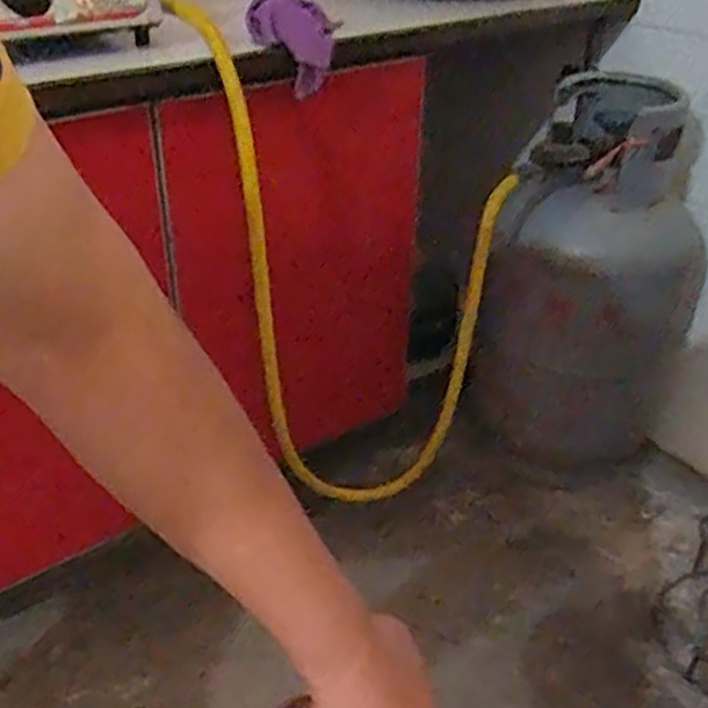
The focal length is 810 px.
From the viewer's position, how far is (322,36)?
924 mm

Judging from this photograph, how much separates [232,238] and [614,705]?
2.634 feet

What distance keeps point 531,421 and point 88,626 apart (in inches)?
30.76

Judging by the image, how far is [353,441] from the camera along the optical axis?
1.48m

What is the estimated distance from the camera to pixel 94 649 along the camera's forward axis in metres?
1.14

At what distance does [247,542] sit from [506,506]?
1.10m

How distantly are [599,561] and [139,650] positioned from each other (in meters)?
0.74

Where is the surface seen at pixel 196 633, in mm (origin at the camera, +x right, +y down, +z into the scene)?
(-227, 402, 1167)

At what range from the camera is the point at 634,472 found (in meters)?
1.51

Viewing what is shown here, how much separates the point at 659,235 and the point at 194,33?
74.0 centimetres

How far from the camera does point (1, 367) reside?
0.37 meters

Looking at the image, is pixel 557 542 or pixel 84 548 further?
pixel 557 542

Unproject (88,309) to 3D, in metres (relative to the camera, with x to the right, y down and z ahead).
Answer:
(-0.118, -0.020, 0.358)

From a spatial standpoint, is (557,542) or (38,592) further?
(557,542)

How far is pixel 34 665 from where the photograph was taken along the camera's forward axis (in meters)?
1.11

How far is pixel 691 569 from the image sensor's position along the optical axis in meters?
1.33

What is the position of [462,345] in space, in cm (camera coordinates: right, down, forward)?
(16.7, -1.3, 124.2)

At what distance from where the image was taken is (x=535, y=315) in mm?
1327

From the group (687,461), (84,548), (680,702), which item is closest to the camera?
(680,702)

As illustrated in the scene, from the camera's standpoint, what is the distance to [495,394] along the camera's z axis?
4.694 feet

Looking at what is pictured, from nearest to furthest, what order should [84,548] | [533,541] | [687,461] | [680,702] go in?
[680,702]
[84,548]
[533,541]
[687,461]

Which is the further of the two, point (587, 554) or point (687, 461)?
point (687, 461)

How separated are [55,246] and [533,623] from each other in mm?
1057
